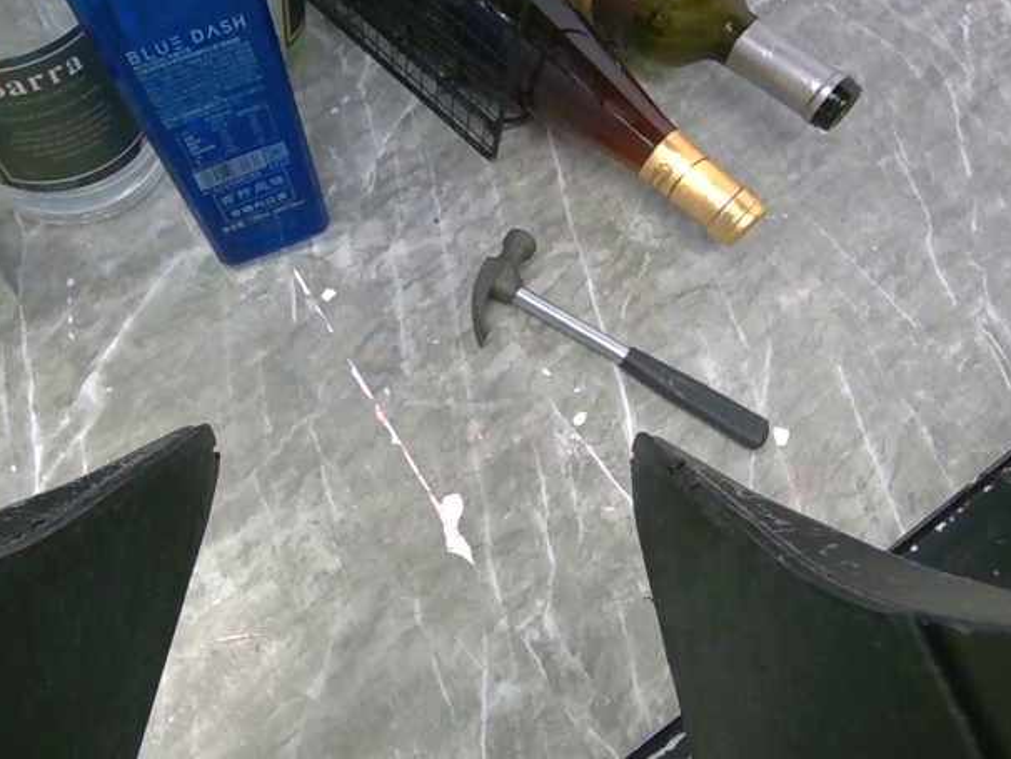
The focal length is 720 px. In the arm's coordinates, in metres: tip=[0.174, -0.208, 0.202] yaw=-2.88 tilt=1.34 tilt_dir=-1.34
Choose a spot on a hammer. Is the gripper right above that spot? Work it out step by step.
Hammer: pixel (499, 287)
Spot straight below the gripper: (375, 587)
Error right in the image ≈ 0.053 m
Error up in the image ≈ 0.147 m
Image right, in the arm's axes = (cos(yaw), sin(yaw)) = (cos(-2.88), sin(-2.88)) = (-0.966, -0.259)
Image up, in the arm's axes = (-sin(yaw), cos(yaw)) = (0.259, -0.966)
Move = error right × image right + error up × image up = 0.053 × (-0.966, -0.259) + 0.147 × (0.259, -0.966) = (-0.013, -0.156) m
Goal = tip + move = (0.174, -0.208) + (-0.013, -0.156) = (0.161, -0.364) m
Distance to move = √((-0.013)² + (-0.156)²) = 0.157 m
Lined up (within 0.02 m)? 0.157 ≥ 0.02, so no
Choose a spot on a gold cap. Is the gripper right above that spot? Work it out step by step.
Gold cap: pixel (681, 174)
Spot straight below the gripper: (375, 587)
Error right in the image ≈ 0.139 m
Error up in the image ≈ 0.200 m
Image right, in the arm's axes = (cos(yaw), sin(yaw)) = (cos(-2.88), sin(-2.88)) = (-0.966, -0.259)
Image up, in the arm's axes = (-sin(yaw), cos(yaw)) = (0.259, -0.966)
Move = error right × image right + error up × image up = 0.139 × (-0.966, -0.259) + 0.200 × (0.259, -0.966) = (-0.082, -0.229) m
Goal = tip + move = (0.174, -0.208) + (-0.082, -0.229) = (0.092, -0.437) m
Distance to move = √((-0.082)² + (-0.229)²) = 0.243 m
Lined up (within 0.02 m)? 0.243 ≥ 0.02, so no
